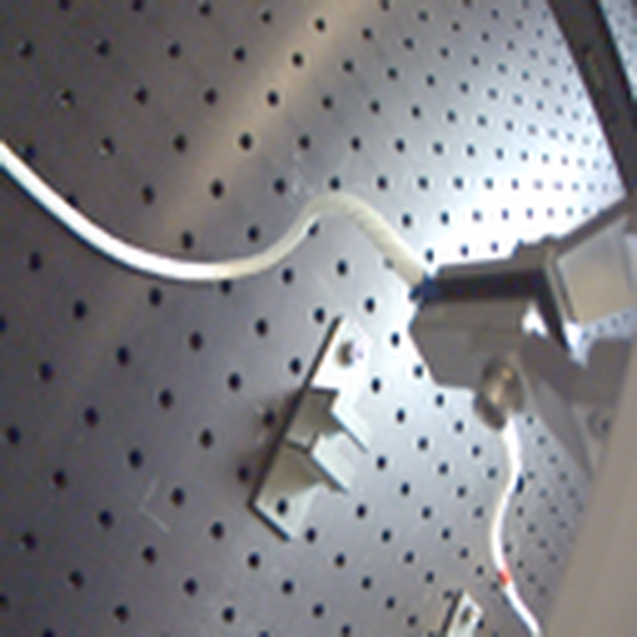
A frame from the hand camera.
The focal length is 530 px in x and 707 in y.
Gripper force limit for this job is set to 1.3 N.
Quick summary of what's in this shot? A dark perforated metal board with a pale metal bracket mounted on it, next to a grey device that has white cables attached.
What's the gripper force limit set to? The gripper force limit is 1.3 N.
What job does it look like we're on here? It's not certain, but it looks like working with cabled hardware on a perforated board.
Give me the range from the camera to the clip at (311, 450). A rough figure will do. 24 centimeters
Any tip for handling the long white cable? Grip gently, don't yank or kink it.
